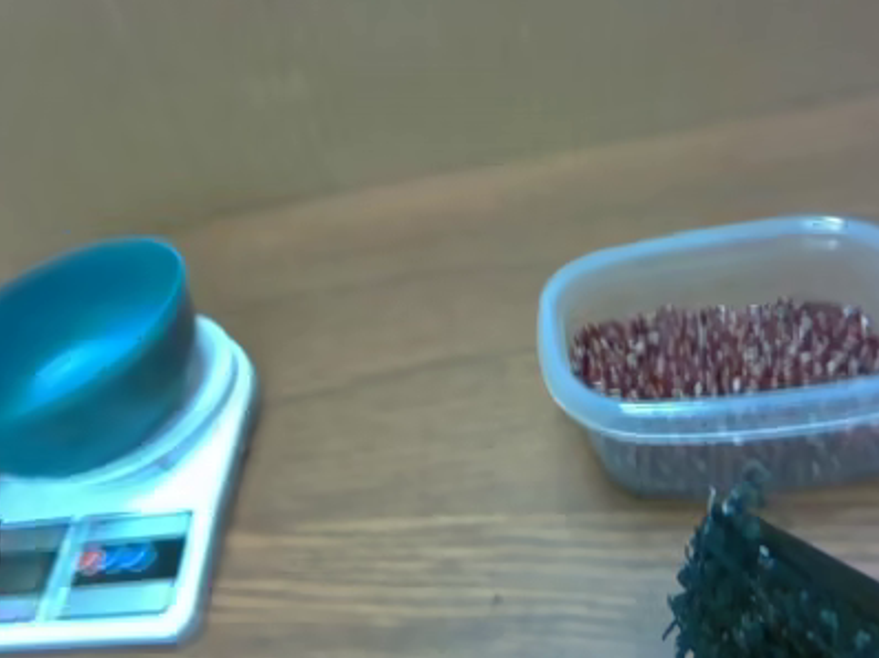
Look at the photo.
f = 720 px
Input: Which side edge of the image is the blue bowl @ (100, 312) close to, right or left?
Output: left
Input: Suppose the right side of the image were blacked out. Would the part of the white scale @ (111, 531) be hidden?
Output: no
